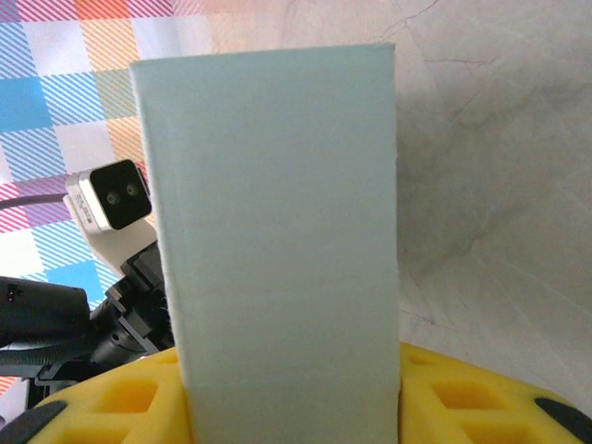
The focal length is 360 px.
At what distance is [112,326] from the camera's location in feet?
0.877

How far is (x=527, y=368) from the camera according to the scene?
113 mm

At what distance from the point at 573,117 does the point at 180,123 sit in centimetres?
8.9

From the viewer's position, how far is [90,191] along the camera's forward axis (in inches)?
8.96

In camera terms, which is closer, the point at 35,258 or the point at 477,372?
the point at 477,372

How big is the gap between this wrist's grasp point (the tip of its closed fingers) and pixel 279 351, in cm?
3.0

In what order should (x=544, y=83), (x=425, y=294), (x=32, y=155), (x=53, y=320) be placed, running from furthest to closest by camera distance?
(x=32, y=155)
(x=53, y=320)
(x=425, y=294)
(x=544, y=83)

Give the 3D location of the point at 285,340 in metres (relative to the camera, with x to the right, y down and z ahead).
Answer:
(-0.001, 0.021, 0.066)

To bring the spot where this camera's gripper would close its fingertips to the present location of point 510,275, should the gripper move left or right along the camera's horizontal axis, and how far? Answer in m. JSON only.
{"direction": "right", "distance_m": 0.066}

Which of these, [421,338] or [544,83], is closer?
[544,83]

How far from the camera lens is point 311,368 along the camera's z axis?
67 mm

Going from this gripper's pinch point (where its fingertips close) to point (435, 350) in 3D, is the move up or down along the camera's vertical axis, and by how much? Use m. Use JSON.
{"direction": "down", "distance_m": 0.019}

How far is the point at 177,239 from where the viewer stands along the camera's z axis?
0.200 ft

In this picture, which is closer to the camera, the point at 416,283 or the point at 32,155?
the point at 416,283

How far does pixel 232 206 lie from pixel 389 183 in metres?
0.026

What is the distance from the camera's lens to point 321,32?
184 millimetres

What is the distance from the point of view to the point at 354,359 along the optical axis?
2.62 inches

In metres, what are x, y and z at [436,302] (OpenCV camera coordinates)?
(0.059, 0.032, 0.147)

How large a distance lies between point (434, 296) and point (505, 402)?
3.51 inches

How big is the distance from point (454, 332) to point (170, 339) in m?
0.175

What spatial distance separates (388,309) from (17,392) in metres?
0.384

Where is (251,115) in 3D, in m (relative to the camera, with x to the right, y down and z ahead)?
(-0.006, -0.017, 0.057)

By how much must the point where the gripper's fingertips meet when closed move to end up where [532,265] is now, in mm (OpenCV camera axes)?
(68, -23, 11)

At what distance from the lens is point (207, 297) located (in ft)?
0.208

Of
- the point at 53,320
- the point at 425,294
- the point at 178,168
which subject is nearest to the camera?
the point at 178,168

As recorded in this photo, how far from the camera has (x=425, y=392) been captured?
0.066 m
